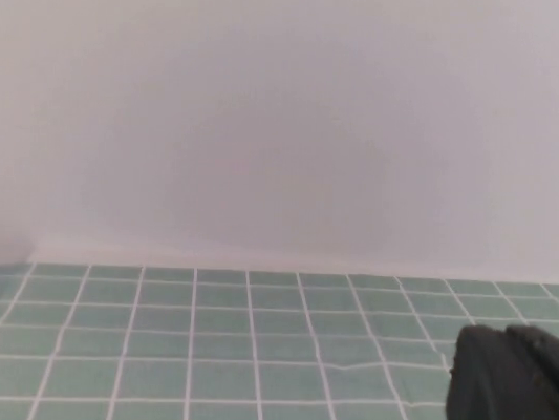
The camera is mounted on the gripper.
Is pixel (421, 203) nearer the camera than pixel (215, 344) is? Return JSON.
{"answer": false}
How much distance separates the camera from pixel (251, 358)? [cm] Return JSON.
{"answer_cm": 47.4}
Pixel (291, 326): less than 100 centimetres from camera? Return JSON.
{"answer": true}
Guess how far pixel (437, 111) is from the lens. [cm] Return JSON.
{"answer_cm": 55.1}
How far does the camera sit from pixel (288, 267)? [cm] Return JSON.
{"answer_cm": 60.9}
